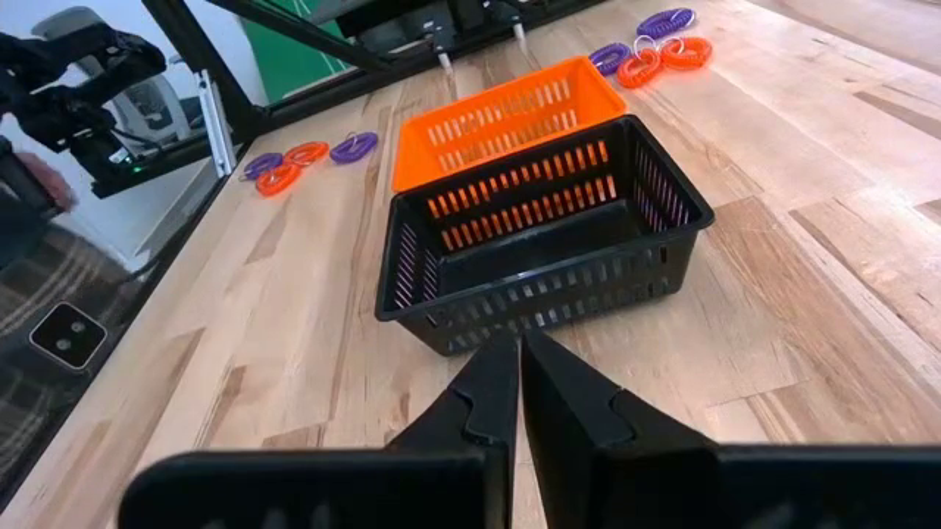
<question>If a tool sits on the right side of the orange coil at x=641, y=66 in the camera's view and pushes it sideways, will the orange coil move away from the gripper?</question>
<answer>No.</answer>
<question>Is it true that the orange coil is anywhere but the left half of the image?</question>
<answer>Yes.</answer>
